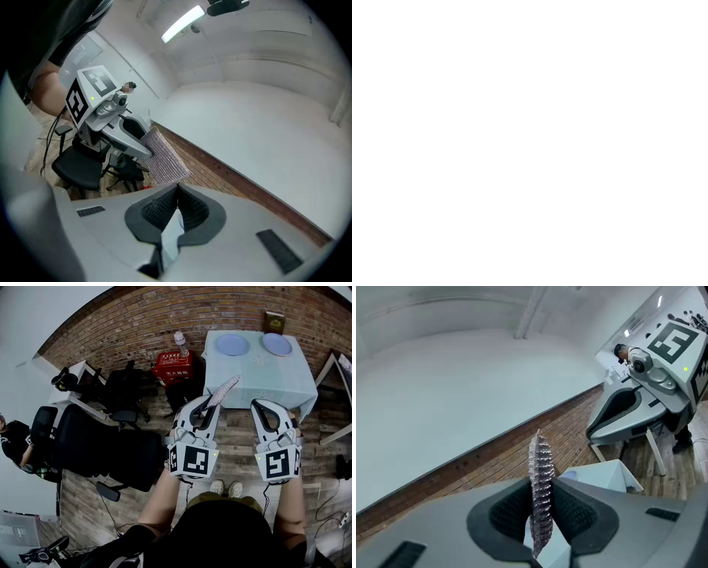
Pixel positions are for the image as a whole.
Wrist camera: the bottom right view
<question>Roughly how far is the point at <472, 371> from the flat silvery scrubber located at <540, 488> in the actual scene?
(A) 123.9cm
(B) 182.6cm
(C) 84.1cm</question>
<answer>(A)</answer>
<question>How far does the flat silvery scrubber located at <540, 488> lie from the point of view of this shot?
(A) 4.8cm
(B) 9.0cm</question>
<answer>(B)</answer>
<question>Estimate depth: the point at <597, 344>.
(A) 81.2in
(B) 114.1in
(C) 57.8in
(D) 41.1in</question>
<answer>(A)</answer>
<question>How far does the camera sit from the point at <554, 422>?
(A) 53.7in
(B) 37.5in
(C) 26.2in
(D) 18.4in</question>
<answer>(A)</answer>
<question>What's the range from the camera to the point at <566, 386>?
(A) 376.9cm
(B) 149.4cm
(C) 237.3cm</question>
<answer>(B)</answer>
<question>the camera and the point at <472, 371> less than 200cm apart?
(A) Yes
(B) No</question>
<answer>(A)</answer>
